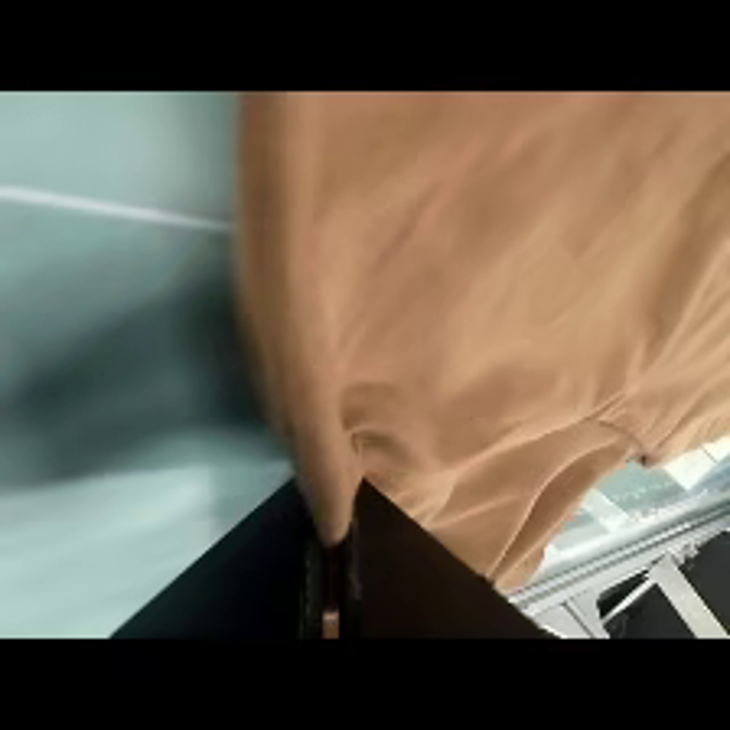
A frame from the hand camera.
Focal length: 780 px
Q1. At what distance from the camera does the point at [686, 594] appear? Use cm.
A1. 59.9 cm

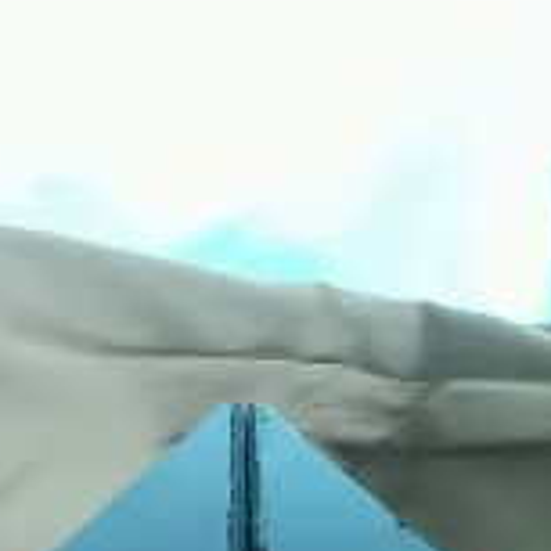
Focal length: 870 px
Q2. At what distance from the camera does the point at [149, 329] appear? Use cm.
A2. 37.8 cm

